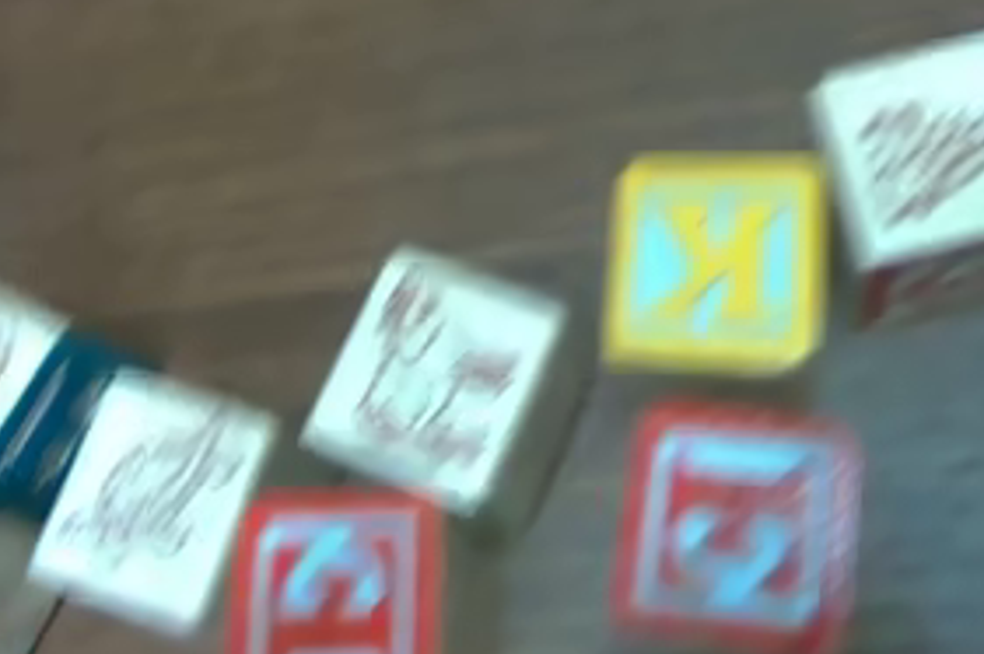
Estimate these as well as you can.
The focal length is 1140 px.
The real-world width of the yellow cube is close to 0.030 m.
The range from the camera to the yellow cube is 0.162 m.
